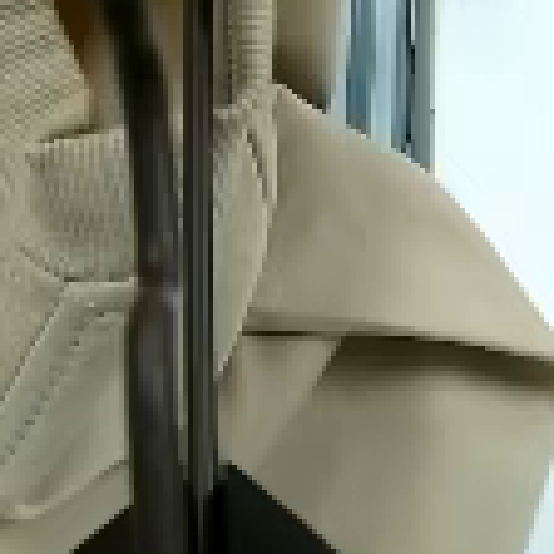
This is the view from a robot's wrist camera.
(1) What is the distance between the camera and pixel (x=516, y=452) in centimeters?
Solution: 35.8 centimetres
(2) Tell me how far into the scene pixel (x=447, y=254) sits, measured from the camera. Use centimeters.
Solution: 36.7 centimetres
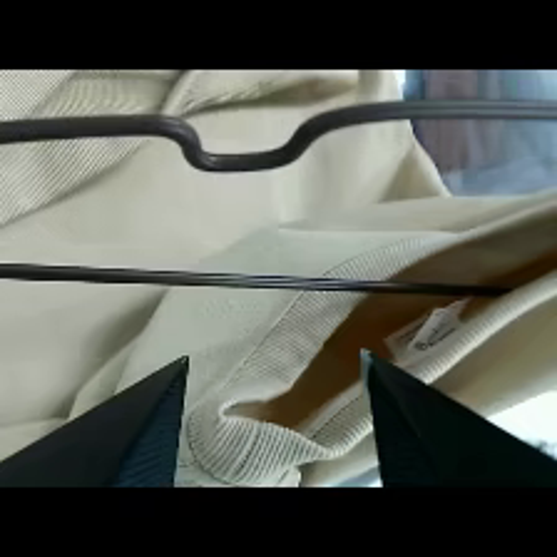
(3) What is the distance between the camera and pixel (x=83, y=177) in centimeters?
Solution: 29.0 centimetres
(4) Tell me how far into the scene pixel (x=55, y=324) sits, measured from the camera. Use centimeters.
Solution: 28.3 centimetres
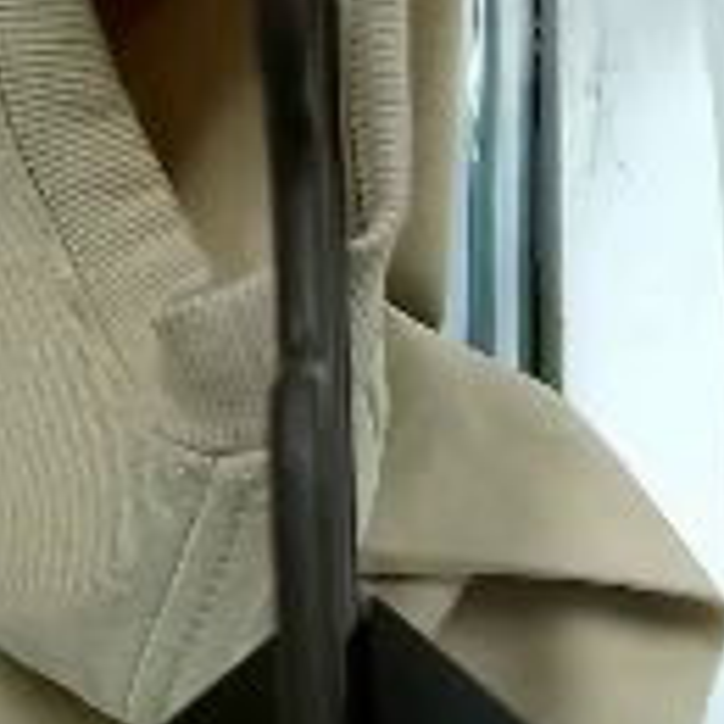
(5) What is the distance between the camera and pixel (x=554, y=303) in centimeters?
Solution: 40.7 centimetres
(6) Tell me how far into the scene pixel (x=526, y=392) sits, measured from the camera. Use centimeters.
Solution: 36.5 centimetres
